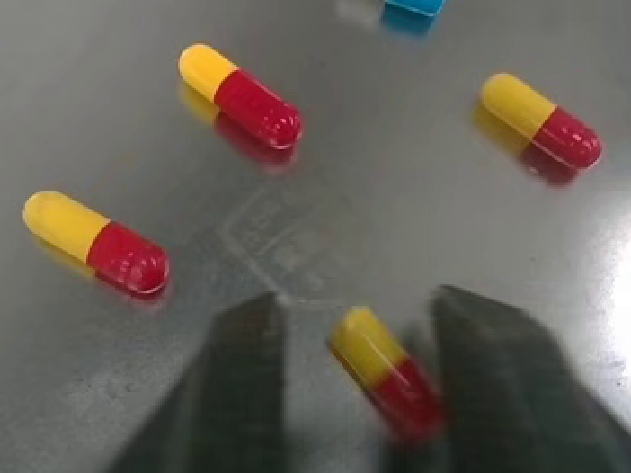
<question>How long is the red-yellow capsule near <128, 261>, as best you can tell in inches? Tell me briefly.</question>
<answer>Somewhere around 1.0 in.</answer>
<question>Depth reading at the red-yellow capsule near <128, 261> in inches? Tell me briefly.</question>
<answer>4.1 in, roughly.</answer>
